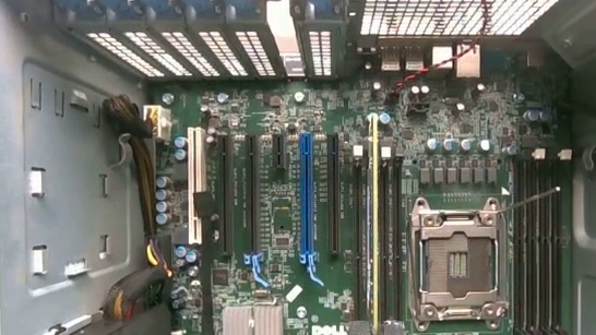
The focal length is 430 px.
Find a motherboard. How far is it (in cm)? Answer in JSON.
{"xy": [325, 223], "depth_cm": 33.1}
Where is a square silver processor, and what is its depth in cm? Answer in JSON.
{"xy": [456, 272], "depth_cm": 33.1}
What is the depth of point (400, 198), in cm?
33.0
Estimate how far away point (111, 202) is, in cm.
27.8
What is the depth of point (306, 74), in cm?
31.9
